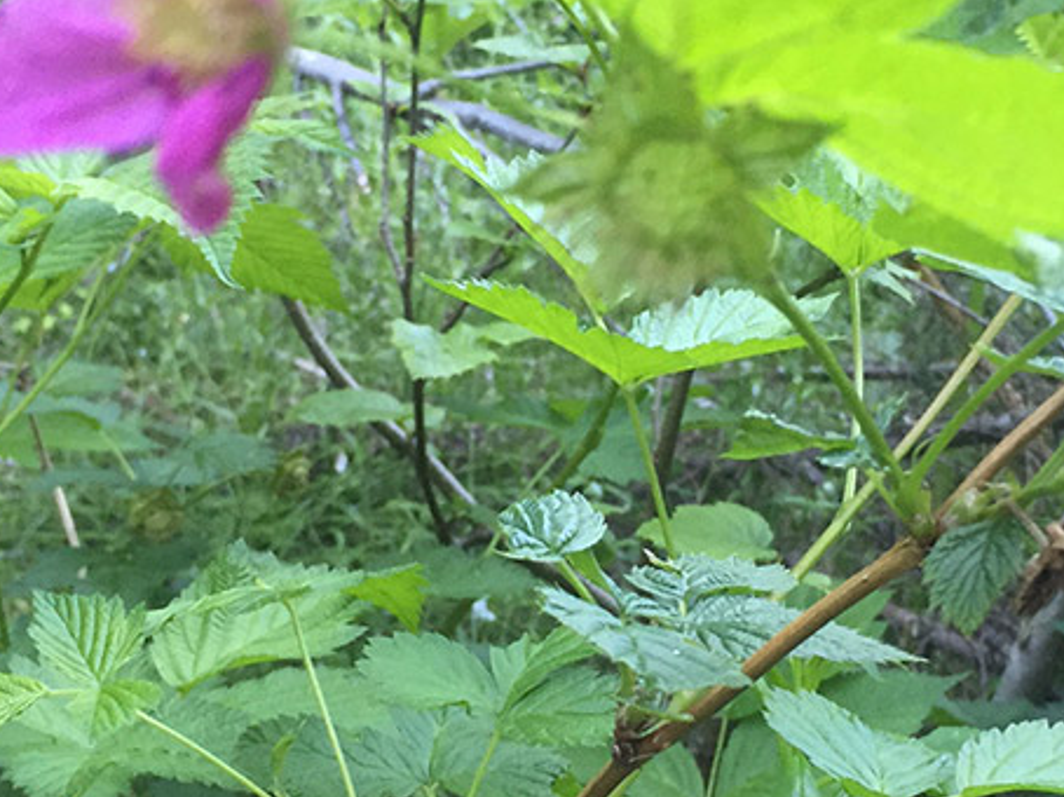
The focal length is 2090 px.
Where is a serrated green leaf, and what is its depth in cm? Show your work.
Location: (648, 336)
Opposite edges: (439, 289), (795, 343)
Apparent size = √((795 - 439)² + (343 - 289)²) = 360 px
True size ≈ 3.9 cm
Distance = focal length · true size / apparent size = 2090 · 3.9 / 360 = 22.6 cm
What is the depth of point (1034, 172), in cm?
12.1
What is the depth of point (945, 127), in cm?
12.2
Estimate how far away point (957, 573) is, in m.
0.227
